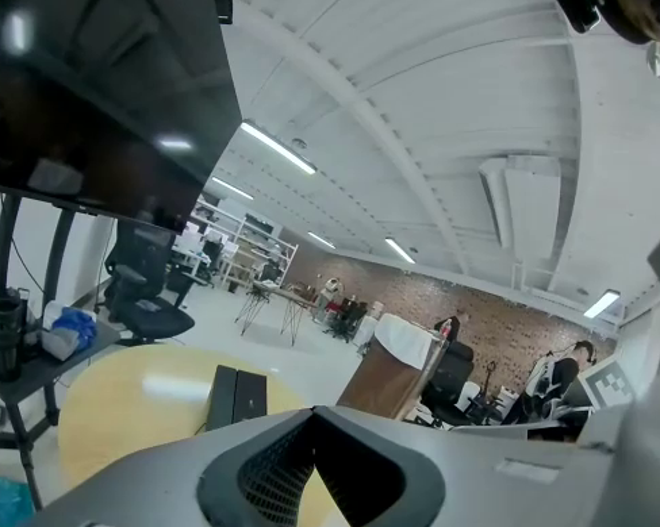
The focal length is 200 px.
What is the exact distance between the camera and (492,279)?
363.1cm

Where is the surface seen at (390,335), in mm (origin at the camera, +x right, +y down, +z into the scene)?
(390, 450, 1223)

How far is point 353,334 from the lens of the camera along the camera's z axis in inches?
175.49

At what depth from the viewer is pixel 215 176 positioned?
4.268m

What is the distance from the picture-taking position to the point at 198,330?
1.854 meters

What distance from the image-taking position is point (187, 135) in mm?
591

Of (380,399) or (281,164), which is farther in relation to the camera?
(281,164)

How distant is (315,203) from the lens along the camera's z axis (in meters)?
4.712

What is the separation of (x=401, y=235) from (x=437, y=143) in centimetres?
249.9

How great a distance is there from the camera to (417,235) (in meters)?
3.862

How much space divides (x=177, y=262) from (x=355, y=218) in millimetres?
3486

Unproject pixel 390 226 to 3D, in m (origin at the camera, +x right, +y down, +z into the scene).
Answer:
(1.204, -0.758, 4.091)

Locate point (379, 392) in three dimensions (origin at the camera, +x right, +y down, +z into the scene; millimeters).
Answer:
(334, 810, 1130)

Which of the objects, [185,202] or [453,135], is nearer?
[185,202]

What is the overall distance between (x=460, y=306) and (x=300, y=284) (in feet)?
11.637

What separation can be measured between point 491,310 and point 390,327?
3434 millimetres

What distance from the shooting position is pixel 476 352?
3.128m

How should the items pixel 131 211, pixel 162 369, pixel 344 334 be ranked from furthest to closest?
1. pixel 344 334
2. pixel 131 211
3. pixel 162 369

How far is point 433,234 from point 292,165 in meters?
2.736

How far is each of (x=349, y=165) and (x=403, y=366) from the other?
2683 millimetres

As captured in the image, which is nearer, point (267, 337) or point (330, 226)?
point (267, 337)

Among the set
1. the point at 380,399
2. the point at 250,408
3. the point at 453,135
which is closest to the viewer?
the point at 250,408

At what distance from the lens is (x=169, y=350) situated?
422 mm
